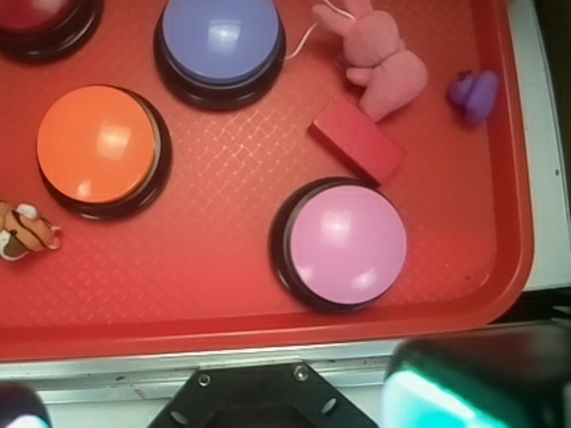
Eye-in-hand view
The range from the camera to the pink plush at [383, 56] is 27.9 centimetres.
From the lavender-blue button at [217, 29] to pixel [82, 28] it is 9.0 centimetres.
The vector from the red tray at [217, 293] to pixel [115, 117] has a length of 12.4 centimetres.
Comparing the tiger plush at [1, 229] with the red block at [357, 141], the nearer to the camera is the tiger plush.
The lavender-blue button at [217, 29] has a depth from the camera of 26.2 centimetres.
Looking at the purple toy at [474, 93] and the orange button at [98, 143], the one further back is the purple toy.
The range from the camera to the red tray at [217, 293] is 27.5 centimetres.
